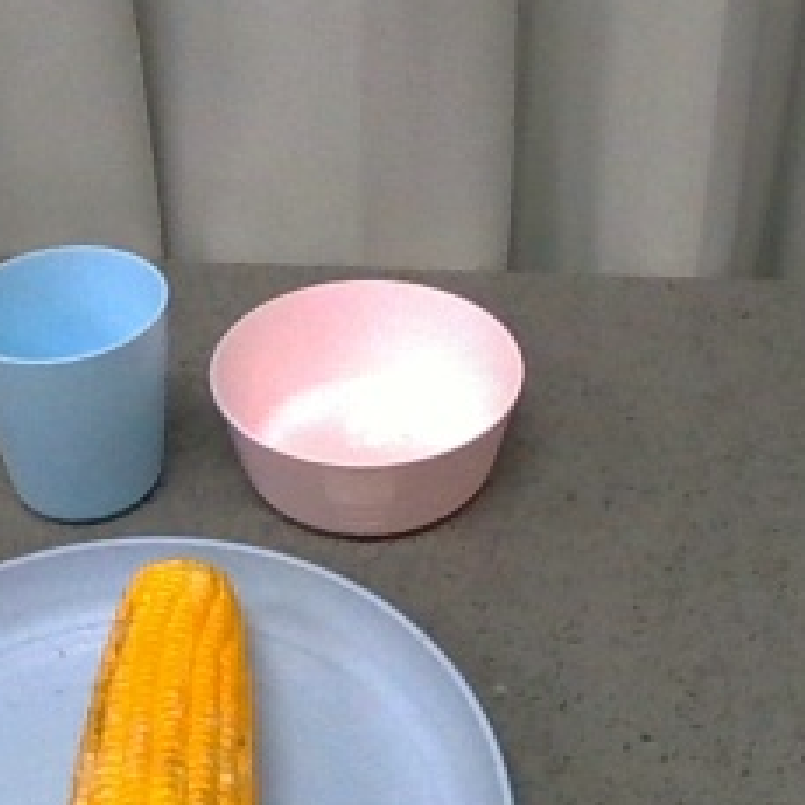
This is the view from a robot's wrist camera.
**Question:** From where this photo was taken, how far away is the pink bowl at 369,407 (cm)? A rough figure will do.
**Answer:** 58 centimeters

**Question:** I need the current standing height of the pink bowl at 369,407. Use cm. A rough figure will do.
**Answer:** 4 centimeters

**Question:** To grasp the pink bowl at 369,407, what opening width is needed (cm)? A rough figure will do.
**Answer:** 11 centimeters

